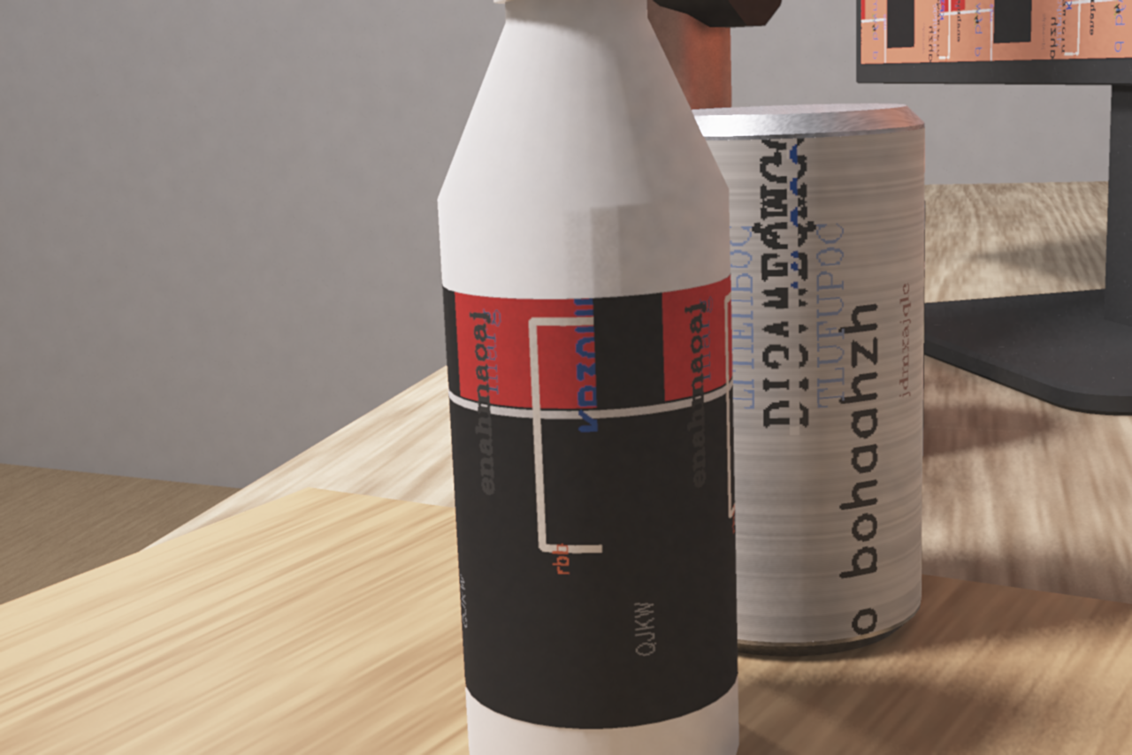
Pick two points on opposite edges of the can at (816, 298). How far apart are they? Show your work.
True size ≈ 12.3 cm
Edges: (807, 104), (835, 653)
Size in the image = √((835 − 807)² + (653 − 104)²) = 550 px
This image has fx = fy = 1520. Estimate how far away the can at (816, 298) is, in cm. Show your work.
Distance from the camera = focal length × true size ÷ size in the image = 1520 × 12.3 ÷ 550 = 34.0 cm
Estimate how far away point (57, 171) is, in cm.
379.7
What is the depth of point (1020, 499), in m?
0.461
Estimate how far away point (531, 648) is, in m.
0.277
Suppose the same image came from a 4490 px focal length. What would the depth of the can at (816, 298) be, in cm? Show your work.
Distance from the camera = focal length × true size ÷ size in the image = 4490 × 12.3 ÷ 550 = 100.4 cm
